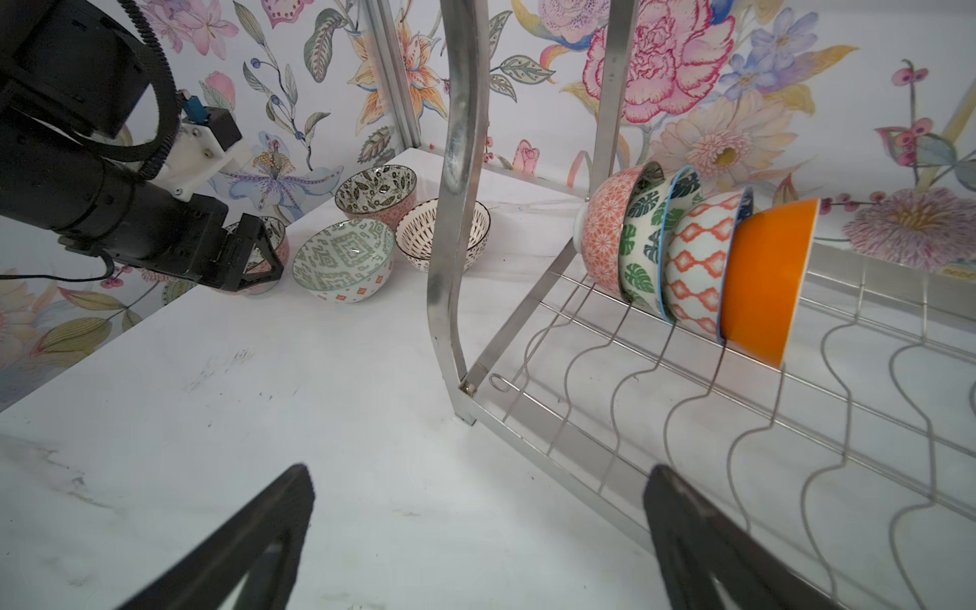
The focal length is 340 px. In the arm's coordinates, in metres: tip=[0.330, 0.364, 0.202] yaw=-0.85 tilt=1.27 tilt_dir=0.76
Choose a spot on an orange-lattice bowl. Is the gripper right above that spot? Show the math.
Orange-lattice bowl: pixel (697, 265)
Spot straight below the gripper: (508, 586)
Offset right in the picture: about 0.152 m
Offset up in the picture: about 0.150 m
Picture right, in the arm's axes = (cos(yaw), sin(yaw)) = (cos(-0.85), sin(-0.85)) = (0.660, -0.751)
Picture up, in the arm's axes = (-sin(yaw), cos(yaw)) = (0.751, 0.660)
Move = offset right * picture right + offset up * picture up = 0.152 * (0.660, -0.751) + 0.150 * (0.751, 0.660) = (0.213, -0.015) m
Target = tip + move = (0.330, 0.364) + (0.213, -0.015) = (0.543, 0.349) m
Distance to move = sqrt(0.213^2 + (-0.015)^2) = 0.214 m
Lined up (within 0.02 m)? 0.214 >= 0.02, so no
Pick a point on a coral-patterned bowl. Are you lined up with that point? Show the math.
Coral-patterned bowl: pixel (605, 233)
Spot straight below the gripper: (508, 586)
Offset right in the picture: about 0.099 m
Offset up in the picture: about 0.193 m
Picture right, in the arm's axes = (cos(yaw), sin(yaw)) = (cos(-0.85), sin(-0.85)) = (0.660, -0.751)
Picture up, in the arm's axes = (-sin(yaw), cos(yaw)) = (0.751, 0.660)
Move = offset right * picture right + offset up * picture up = 0.099 * (0.660, -0.751) + 0.193 * (0.751, 0.660) = (0.210, 0.053) m
Target = tip + move = (0.330, 0.364) + (0.210, 0.053) = (0.540, 0.417) m
Distance to move = sqrt(0.210^2 + 0.053^2) = 0.217 m
Lined up (within 0.02 m)? 0.217 >= 0.02, so no
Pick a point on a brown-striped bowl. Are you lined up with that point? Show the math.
Brown-striped bowl: pixel (418, 233)
Spot straight below the gripper: (508, 586)
Offset right in the picture: about -0.088 m
Offset up in the picture: about 0.327 m
Picture right, in the arm's axes = (cos(yaw), sin(yaw)) = (cos(-0.85), sin(-0.85)) = (0.660, -0.751)
Picture up, in the arm's axes = (-sin(yaw), cos(yaw)) = (0.751, 0.660)
Move = offset right * picture right + offset up * picture up = -0.088 * (0.660, -0.751) + 0.327 * (0.751, 0.660) = (0.187, 0.282) m
Target = tip + move = (0.330, 0.364) + (0.187, 0.282) = (0.517, 0.646) m
Distance to move = sqrt(0.187^2 + 0.282^2) = 0.338 m
Lined up (within 0.02 m)? 0.338 >= 0.02, so no
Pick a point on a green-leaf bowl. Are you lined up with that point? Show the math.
Green-leaf bowl: pixel (642, 248)
Spot straight below the gripper: (508, 586)
Offset right in the picture: about 0.121 m
Offset up in the picture: about 0.173 m
Picture right, in the arm's axes = (cos(yaw), sin(yaw)) = (cos(-0.85), sin(-0.85)) = (0.660, -0.751)
Picture up, in the arm's axes = (-sin(yaw), cos(yaw)) = (0.751, 0.660)
Move = offset right * picture right + offset up * picture up = 0.121 * (0.660, -0.751) + 0.173 * (0.751, 0.660) = (0.210, 0.023) m
Target = tip + move = (0.330, 0.364) + (0.210, 0.023) = (0.540, 0.387) m
Distance to move = sqrt(0.210^2 + 0.023^2) = 0.211 m
Lined up (within 0.02 m)? 0.211 >= 0.02, so no
